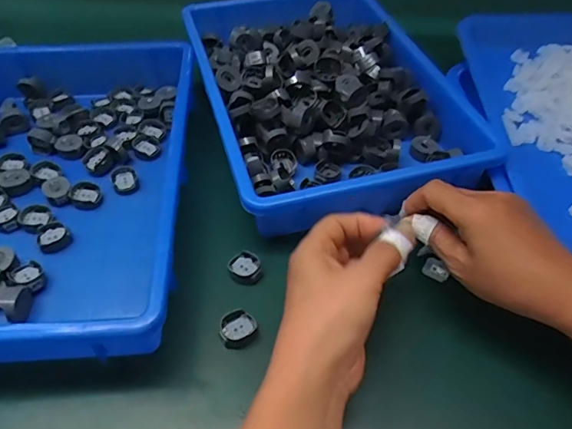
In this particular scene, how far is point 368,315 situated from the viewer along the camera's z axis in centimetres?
27.8

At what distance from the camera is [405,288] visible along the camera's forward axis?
1.288 ft

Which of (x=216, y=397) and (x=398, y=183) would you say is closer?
(x=216, y=397)

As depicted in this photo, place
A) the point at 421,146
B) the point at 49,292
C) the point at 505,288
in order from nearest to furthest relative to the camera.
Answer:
the point at 505,288 → the point at 49,292 → the point at 421,146

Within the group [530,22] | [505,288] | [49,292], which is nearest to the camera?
[505,288]

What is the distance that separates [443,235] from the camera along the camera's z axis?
36.8 centimetres

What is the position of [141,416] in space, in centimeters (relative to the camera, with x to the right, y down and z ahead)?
(-10.1, 14.2, 33.5)

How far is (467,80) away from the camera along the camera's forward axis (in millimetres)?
534

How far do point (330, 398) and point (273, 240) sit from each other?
0.189 metres

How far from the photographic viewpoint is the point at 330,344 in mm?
266

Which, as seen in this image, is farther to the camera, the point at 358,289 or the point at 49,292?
the point at 49,292

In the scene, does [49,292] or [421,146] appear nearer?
[49,292]

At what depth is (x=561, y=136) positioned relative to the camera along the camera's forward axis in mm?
498

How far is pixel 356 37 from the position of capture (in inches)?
23.51

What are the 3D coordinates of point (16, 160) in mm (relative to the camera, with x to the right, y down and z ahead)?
(-277, -55, 494)

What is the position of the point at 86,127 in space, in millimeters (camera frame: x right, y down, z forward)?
(-219, -96, 528)

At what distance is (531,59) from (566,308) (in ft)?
1.244

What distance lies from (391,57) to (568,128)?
0.213 metres

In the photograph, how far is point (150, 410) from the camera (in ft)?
1.110

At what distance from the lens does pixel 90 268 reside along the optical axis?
0.421 metres

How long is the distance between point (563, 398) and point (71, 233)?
0.420 metres

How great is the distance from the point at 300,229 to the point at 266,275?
0.180 ft

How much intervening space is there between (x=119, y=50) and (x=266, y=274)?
0.330 metres
